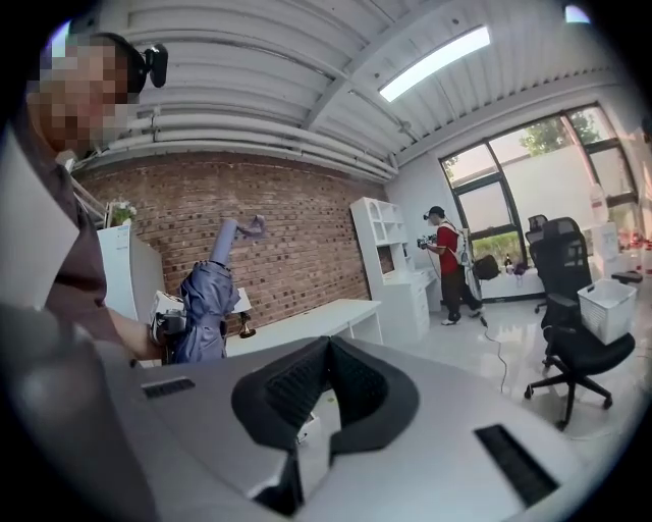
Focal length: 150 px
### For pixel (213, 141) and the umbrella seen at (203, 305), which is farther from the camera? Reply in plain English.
In this photo, of pixel (213, 141) and the umbrella seen at (203, 305), the more distant one is pixel (213, 141).

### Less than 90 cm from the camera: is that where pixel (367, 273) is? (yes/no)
no

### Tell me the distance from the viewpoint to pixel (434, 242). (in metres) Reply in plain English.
From the viewpoint of this photo, pixel (434, 242) is 1.858 m away.

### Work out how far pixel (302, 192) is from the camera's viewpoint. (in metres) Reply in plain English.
Pixel (302, 192) appears at a camera distance of 1.745 m.

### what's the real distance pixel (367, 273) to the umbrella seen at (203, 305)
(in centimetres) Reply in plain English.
The actual distance between pixel (367, 273) and the umbrella seen at (203, 305) is close to 200.5 cm.

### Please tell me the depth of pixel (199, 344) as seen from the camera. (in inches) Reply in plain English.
Relative to the camera, pixel (199, 344) sits at a depth of 6.8 in.

